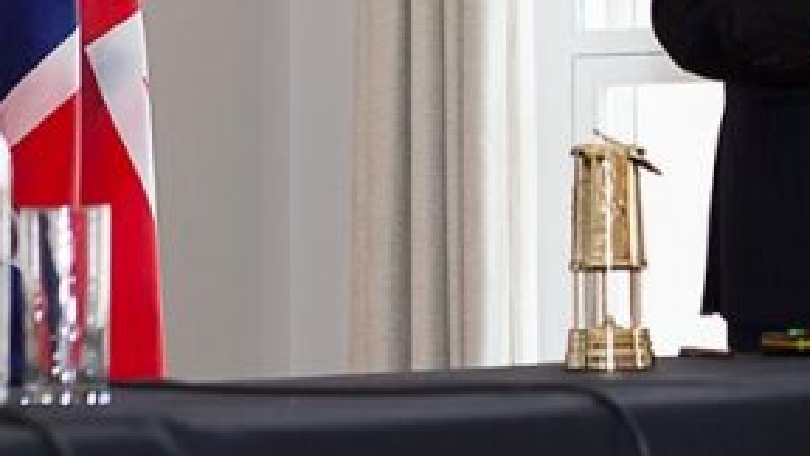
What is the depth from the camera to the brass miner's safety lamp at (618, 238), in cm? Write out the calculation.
Edges: (615, 137), (609, 372)
True size across the view ≈ 19.0 cm
Size in the image = √((615 - 609)² + (372 - 137)²) = 235 px
Focal length ≈ 3010 px
Distance = focal length × true size / size in the image = 3010 × 19.0 / 235 = 243.4 cm
